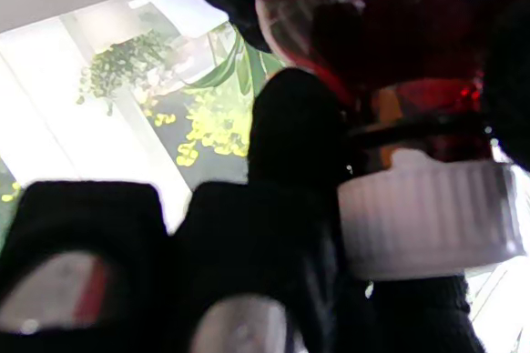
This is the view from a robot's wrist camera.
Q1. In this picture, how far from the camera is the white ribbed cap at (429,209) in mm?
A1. around 82 millimeters

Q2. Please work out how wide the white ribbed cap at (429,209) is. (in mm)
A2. around 21 millimeters

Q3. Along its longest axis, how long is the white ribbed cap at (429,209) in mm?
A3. around 29 millimeters

